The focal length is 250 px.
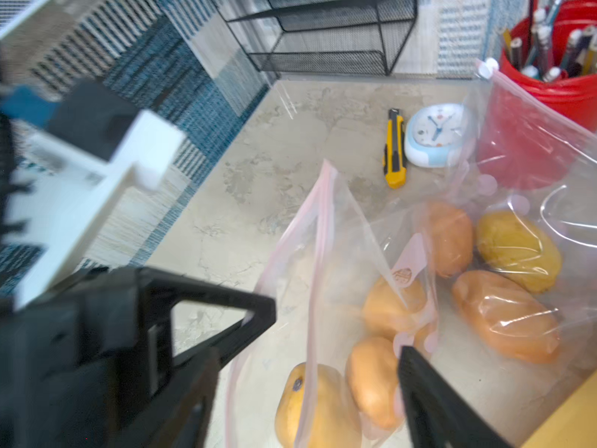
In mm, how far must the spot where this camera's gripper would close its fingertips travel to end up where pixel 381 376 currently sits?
145

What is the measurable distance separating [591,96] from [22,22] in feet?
2.330

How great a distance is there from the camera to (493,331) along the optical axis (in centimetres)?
22.2

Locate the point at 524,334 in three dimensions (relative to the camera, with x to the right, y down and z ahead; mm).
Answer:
(198, 90, 213)

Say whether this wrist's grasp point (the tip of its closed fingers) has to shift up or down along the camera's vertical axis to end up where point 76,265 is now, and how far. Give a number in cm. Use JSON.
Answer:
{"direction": "up", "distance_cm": 3.3}

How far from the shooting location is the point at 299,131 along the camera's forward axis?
559 millimetres

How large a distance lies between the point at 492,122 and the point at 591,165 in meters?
0.097

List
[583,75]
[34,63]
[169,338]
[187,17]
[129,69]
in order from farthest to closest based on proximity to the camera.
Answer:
[187,17]
[129,69]
[34,63]
[583,75]
[169,338]

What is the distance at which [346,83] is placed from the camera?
571 mm

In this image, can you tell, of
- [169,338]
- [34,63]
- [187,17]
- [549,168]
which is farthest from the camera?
[187,17]

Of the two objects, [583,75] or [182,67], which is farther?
[182,67]

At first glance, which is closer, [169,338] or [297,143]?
[169,338]

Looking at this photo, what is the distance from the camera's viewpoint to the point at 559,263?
22.6 centimetres

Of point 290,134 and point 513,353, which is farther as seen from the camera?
point 290,134

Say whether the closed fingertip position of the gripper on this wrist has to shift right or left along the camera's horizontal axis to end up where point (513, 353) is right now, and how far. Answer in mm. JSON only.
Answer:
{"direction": "right", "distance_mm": 192}

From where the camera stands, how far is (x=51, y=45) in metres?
0.415

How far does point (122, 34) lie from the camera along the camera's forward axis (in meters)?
0.474

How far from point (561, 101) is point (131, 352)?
0.356 m

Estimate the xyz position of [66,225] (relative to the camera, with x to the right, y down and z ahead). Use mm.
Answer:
(-99, 0, 111)

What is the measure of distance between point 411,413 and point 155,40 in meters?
0.672

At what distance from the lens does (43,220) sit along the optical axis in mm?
111

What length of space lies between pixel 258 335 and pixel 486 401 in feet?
0.840

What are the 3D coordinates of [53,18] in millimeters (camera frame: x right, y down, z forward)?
(-384, -302, 408)

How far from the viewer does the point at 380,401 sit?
0.655ft

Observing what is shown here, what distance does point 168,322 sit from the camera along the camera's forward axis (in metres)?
0.121

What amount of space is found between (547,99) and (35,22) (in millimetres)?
676

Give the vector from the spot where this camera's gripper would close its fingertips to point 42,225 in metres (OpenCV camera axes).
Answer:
(-0.113, -0.049, 0.016)
